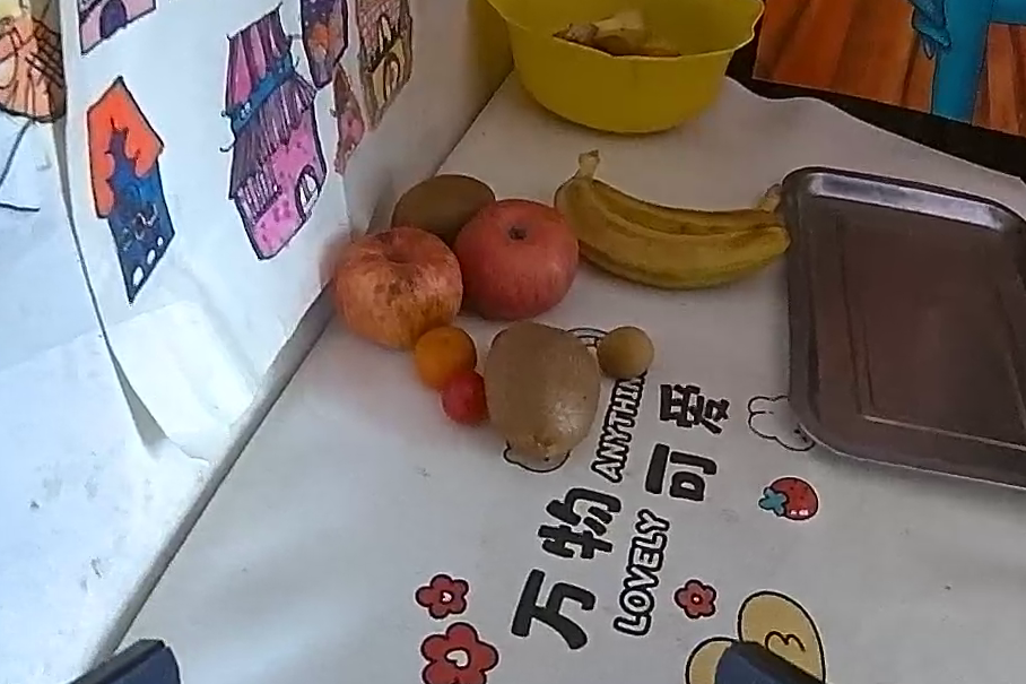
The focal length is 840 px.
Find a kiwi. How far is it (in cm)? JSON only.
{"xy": [539, 368], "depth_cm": 38.7}
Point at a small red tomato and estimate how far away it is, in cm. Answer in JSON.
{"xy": [463, 398], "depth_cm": 41.2}
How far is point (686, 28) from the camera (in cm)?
63.9
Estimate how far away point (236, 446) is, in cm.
41.3
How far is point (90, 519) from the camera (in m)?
0.307
